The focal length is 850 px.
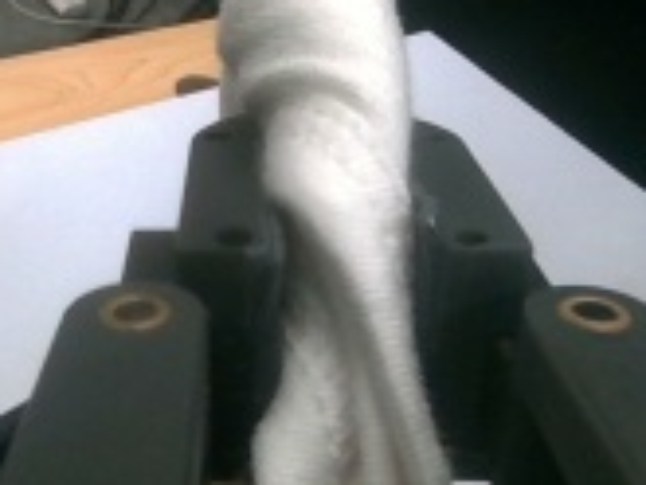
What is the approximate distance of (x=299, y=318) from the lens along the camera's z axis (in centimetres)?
9.5

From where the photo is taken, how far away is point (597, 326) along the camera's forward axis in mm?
79

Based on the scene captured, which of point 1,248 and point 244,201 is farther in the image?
point 1,248

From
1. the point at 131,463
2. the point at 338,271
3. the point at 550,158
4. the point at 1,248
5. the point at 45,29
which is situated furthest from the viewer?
the point at 45,29

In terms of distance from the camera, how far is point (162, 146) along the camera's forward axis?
52.6 cm

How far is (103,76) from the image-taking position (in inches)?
23.55

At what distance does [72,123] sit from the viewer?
54.3 cm

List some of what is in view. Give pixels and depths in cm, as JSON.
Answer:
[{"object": "cloth", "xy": [330, 310], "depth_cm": 9.3}]

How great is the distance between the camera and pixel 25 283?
402 millimetres

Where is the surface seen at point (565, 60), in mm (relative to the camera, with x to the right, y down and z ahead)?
(355, -268, 1295)

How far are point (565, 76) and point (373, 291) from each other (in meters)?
1.283

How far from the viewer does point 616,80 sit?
1245 millimetres

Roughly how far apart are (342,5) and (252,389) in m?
0.052

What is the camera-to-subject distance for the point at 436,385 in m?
0.093

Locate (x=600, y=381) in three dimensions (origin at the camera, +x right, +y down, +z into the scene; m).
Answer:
(0.023, 0.011, 0.071)

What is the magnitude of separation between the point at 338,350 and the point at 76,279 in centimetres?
34.6

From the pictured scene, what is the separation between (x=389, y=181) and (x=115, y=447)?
51 millimetres

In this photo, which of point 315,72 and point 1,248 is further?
point 1,248
